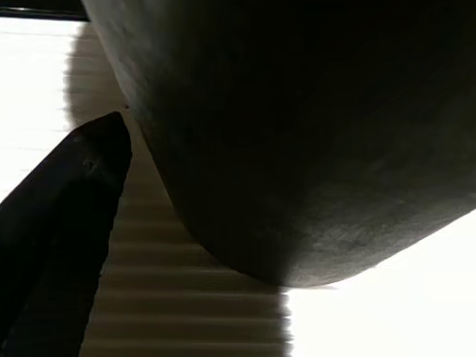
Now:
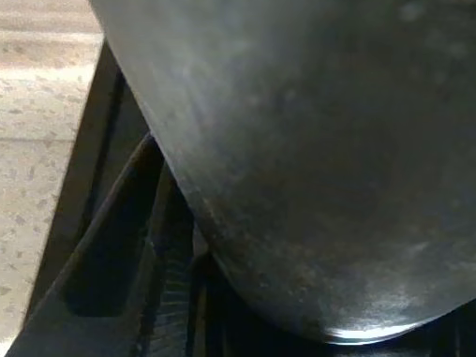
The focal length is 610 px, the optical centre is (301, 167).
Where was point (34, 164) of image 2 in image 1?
out of view
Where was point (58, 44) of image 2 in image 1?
out of view
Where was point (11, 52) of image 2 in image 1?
out of view
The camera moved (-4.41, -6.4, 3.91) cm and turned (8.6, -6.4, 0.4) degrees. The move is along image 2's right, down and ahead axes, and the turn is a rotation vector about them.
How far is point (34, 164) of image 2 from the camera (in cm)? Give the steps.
Same point in image 1: out of view, so can't triangulate
Depth by eye ~ 23.1 cm
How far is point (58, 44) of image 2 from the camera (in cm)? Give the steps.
Same point in image 1: out of view, so can't triangulate
Depth by eye ~ 20.6 cm
